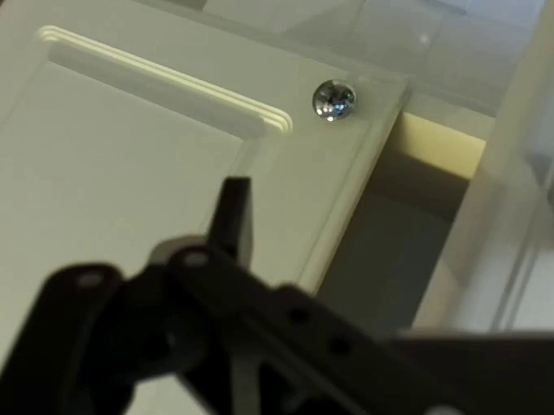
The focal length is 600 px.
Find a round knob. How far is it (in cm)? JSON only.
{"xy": [333, 94], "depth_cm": 41.1}
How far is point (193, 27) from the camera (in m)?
0.472
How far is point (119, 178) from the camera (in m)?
0.435
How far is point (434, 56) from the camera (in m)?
0.781
